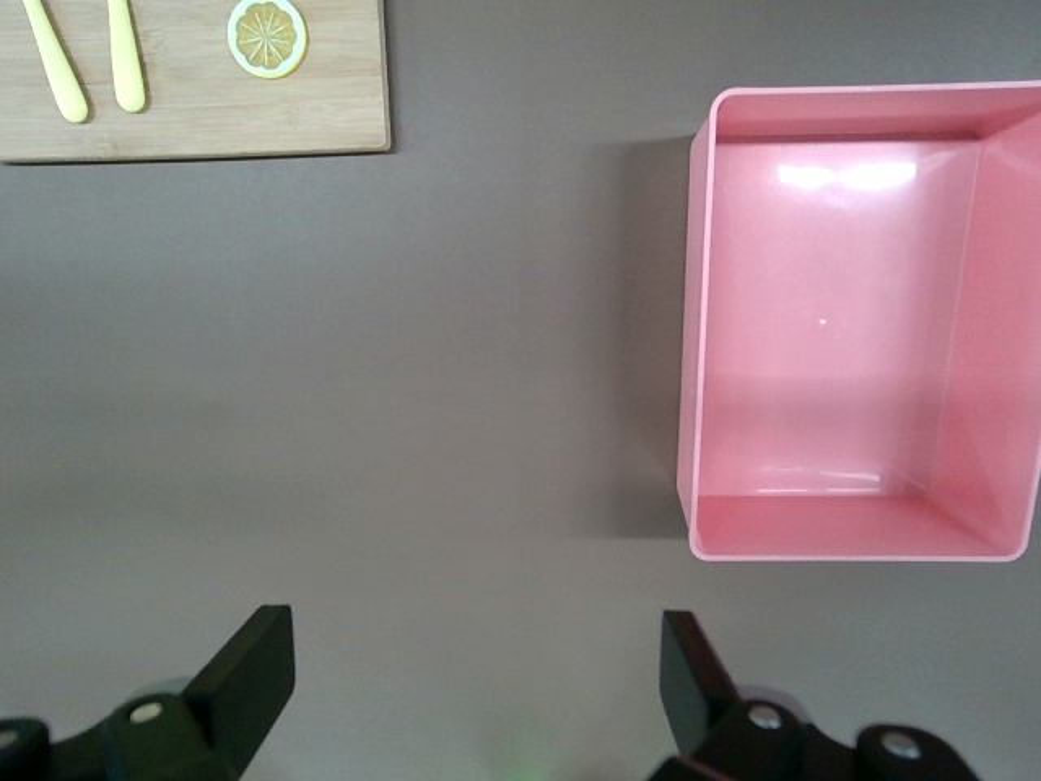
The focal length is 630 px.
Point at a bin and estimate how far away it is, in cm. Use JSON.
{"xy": [698, 326], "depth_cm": 43.3}
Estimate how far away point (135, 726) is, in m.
0.101
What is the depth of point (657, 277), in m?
0.519
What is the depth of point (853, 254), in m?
0.507
